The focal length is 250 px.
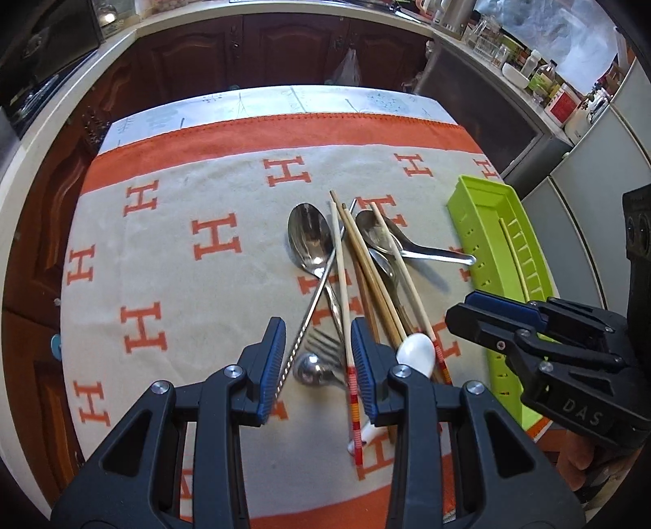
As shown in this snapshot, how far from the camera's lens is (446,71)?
0.671 meters

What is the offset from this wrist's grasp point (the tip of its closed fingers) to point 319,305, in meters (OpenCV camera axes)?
(0.000, 0.008, 0.081)

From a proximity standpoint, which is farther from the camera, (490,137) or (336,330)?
(490,137)

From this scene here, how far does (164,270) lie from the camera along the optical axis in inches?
7.89

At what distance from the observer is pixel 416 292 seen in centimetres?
21.9

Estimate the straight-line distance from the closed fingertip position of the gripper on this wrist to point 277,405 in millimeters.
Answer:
98

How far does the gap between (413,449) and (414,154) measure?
1.173 feet

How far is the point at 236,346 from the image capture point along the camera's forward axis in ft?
0.609

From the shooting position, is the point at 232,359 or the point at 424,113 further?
the point at 424,113

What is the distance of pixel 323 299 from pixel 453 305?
13.8 cm

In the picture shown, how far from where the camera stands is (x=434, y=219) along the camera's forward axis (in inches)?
10.81

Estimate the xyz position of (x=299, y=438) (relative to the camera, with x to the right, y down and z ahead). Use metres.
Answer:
(-0.016, 0.146, 0.161)

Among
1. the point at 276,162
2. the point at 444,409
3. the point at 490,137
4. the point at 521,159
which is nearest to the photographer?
the point at 444,409

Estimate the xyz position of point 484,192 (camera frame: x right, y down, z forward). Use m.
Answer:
(0.224, -0.085, 0.278)

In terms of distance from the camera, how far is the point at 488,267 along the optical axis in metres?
0.218

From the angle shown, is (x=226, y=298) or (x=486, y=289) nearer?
(x=226, y=298)

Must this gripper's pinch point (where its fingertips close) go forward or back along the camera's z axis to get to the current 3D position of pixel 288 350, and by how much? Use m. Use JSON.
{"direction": "forward", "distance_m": 0.061}

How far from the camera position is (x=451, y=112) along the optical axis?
2.414 ft

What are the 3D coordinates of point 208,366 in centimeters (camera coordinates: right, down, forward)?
(-9.0, 9.0, 17.4)

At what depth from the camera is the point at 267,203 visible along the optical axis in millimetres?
247

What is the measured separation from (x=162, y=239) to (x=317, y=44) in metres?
0.853

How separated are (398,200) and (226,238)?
0.630 feet

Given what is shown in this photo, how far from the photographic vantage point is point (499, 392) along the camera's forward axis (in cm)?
17.9

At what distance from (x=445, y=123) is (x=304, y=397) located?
48.9cm

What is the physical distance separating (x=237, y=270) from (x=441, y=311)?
0.656ft

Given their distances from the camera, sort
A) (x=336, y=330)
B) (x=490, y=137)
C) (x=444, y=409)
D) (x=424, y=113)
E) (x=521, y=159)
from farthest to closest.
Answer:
(x=490, y=137) → (x=521, y=159) → (x=424, y=113) → (x=336, y=330) → (x=444, y=409)

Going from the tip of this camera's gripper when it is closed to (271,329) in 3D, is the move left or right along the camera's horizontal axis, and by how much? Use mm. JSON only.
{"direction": "left", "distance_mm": 21}
